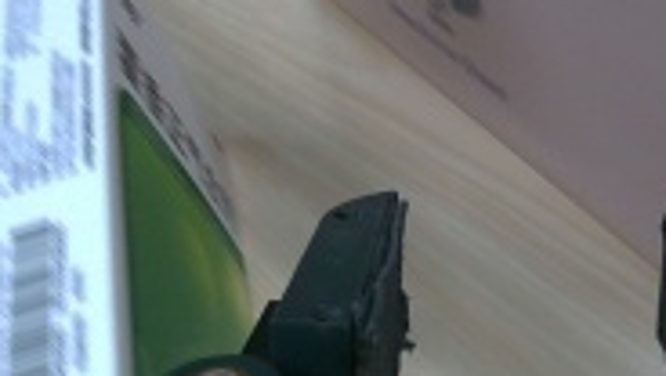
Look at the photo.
| pixel x=360, y=301 range from camera | 7.8 cm |
| pixel x=349, y=272 z-depth | 8.3 cm |
| pixel x=284, y=258 camera distance | 25.0 cm |
| pixel x=656, y=27 z distance from camera | 14.8 cm |
| pixel x=45, y=88 / pixel x=284, y=258 distance | 13.0 cm |
| pixel x=287, y=41 z-depth | 30.4 cm |
